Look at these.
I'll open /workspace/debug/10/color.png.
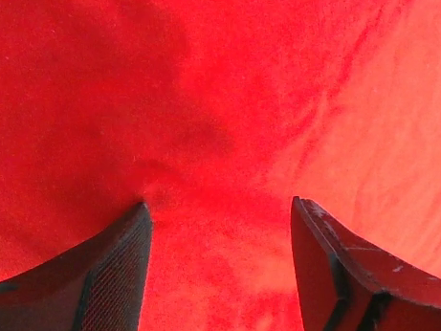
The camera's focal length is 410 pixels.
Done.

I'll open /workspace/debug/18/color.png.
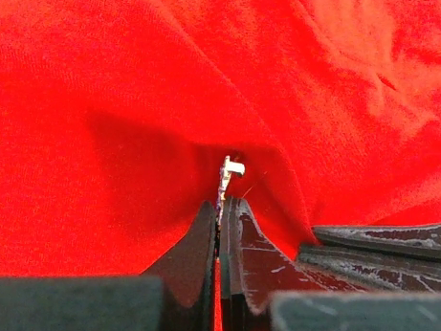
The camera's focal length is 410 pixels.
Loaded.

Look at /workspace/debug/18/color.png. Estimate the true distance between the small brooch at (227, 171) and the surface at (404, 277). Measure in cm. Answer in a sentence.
That's roughly 6.8 cm.
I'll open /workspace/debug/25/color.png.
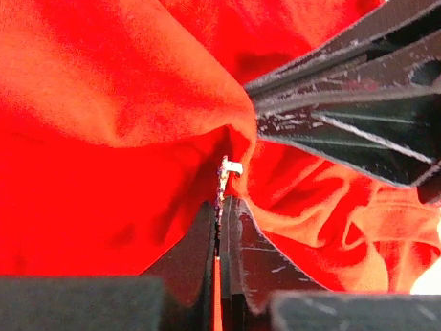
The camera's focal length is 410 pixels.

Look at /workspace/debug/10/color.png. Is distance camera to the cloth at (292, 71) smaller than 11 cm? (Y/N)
N
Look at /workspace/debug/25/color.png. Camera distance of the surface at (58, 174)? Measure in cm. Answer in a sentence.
The depth is 13.5 cm.
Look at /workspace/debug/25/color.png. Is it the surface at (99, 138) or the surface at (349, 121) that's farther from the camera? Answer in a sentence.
The surface at (349, 121) is more distant.
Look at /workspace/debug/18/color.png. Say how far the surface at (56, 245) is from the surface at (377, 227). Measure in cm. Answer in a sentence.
The distance is about 10.8 cm.
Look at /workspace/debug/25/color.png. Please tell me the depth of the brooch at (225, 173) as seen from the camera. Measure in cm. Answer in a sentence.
The depth is 14.7 cm.
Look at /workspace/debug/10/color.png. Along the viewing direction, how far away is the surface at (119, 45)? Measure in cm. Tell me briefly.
12.2 cm or so.
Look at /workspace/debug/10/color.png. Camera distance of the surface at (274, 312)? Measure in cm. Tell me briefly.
22.3 cm from the camera.
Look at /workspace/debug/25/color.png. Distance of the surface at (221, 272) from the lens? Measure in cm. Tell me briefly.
8.7 cm from the camera.
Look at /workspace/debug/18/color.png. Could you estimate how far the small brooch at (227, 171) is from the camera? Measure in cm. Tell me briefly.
Depth: 15.0 cm.
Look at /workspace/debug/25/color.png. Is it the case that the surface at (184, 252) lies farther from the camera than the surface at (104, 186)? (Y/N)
N
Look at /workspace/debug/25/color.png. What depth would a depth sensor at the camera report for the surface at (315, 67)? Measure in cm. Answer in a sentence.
Its depth is about 14.7 cm.
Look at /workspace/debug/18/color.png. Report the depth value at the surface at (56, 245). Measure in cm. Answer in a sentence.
It's 14.6 cm away.
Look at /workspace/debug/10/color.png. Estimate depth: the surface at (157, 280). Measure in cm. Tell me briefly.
Maybe 16.8 cm.
